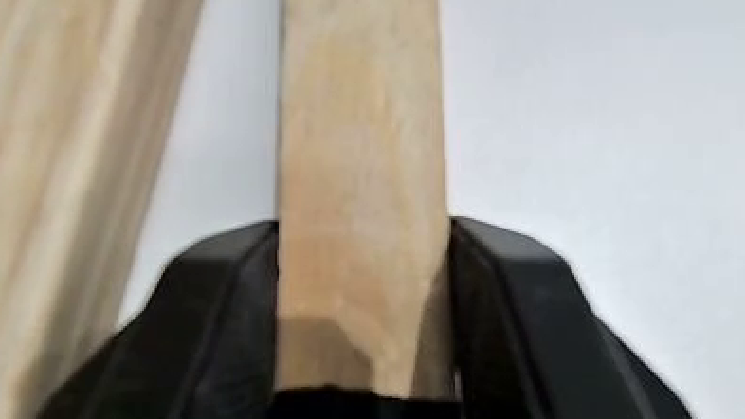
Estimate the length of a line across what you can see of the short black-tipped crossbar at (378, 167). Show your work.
Real size ≈ 2.7 cm
Edge pixels: (278, 172), (445, 164)
Size in the image = √((445 - 278)² + (172 - 164)²) = 167 px
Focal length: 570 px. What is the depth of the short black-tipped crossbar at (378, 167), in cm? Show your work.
Depth = focal length × real size / size in the image = 570 × 2.7 / 167 = 9.2 cm
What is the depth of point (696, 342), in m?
0.09
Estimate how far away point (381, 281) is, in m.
0.09
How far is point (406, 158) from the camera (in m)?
0.09
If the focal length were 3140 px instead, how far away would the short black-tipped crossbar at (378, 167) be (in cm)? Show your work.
Depth = focal length × real size / size in the image = 3140 × 2.7 / 167 = 50.8 cm
